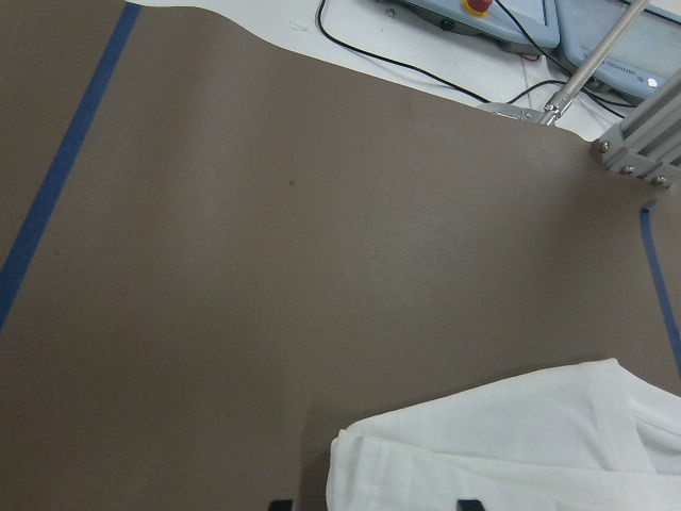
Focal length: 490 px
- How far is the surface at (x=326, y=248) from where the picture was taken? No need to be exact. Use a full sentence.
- From the viewpoint of this photo, the surface at (x=326, y=248) is 0.29 meters away.
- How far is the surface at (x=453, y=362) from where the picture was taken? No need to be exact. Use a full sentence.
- From the viewpoint of this photo, the surface at (x=453, y=362) is 0.28 meters away.
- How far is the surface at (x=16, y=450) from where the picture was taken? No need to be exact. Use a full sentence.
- From the viewpoint of this photo, the surface at (x=16, y=450) is 0.20 meters away.
